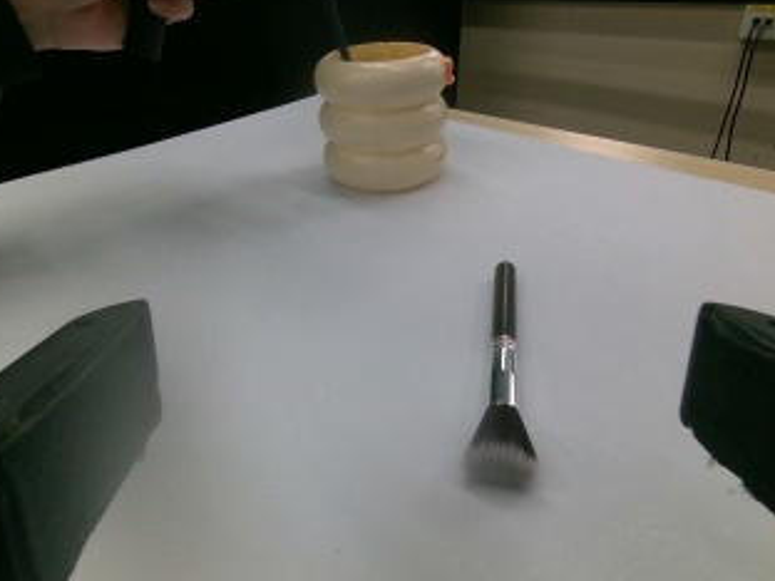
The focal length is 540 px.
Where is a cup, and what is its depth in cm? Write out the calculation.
Location: (383, 115)
Edge pixels: (319, 117), (445, 117)
Size in the image = 445 - 319 = 126 px
Real size ≈ 9.8 cm
Distance = focal length · real size / size in the image = 540 · 9.8 / 126 = 42.0 cm
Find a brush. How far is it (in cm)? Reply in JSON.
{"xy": [503, 358], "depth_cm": 24.1}
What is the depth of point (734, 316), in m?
0.08
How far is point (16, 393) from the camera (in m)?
0.06
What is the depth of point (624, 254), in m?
0.33
